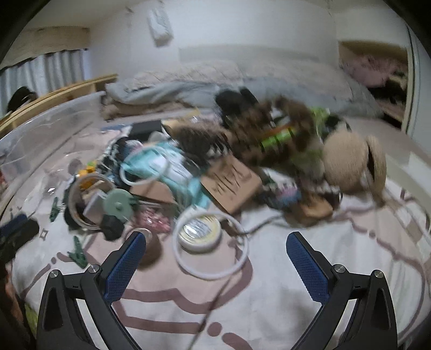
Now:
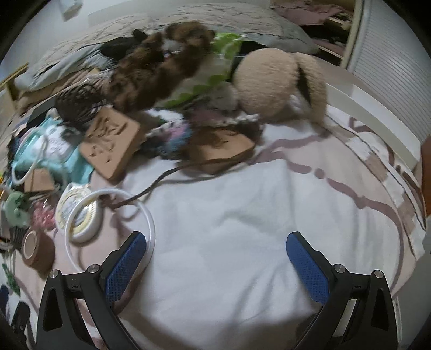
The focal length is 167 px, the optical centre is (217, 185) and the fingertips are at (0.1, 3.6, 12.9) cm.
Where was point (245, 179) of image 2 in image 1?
[325, 233]
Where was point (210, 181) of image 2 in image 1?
[303, 230]
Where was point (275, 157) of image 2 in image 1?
[345, 219]
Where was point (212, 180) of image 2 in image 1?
[305, 230]
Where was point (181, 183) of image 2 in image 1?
[284, 228]
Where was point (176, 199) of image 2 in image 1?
[280, 238]
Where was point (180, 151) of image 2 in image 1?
[288, 206]
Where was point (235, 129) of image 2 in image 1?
[321, 195]
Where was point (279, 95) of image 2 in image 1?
[353, 173]
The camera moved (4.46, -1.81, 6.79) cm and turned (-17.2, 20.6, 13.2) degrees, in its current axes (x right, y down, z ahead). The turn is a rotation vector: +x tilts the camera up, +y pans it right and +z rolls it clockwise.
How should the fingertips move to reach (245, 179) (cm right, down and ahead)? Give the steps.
Same point in image 1: (325, 233)
Lens distortion: too large to triangulate
Depth ≈ 14.0 cm
Right of the camera = (x - centre x) × depth / focal length = (245 - 217) × 14.0 / 167 = 2.3 cm
Down from the camera = (y - centre y) × depth / focal length = (179 - 185) × 14.0 / 167 = -0.5 cm
From the fingertips = (right, down, depth) - fingertips = (2.3, -0.5, 14.0) - (0.1, 3.6, 12.9) = (2.2, -4.1, 1.1) cm
Between the fingers? no
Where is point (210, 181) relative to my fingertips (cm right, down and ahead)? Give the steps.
Same point in image 1: (303, 230)
Lens distortion: too large to triangulate
Depth ≈ 14.2 cm
Right of the camera = (x - centre x) × depth / focal length = (210 - 217) × 14.2 / 167 = -0.6 cm
Down from the camera = (y - centre y) × depth / focal length = (181 - 185) × 14.2 / 167 = -0.3 cm
From the fingertips = (right, down, depth) - fingertips = (-0.6, -0.3, 14.2) - (0.1, 3.6, 12.9) = (-0.7, -3.9, 1.3) cm
Between the fingers? no
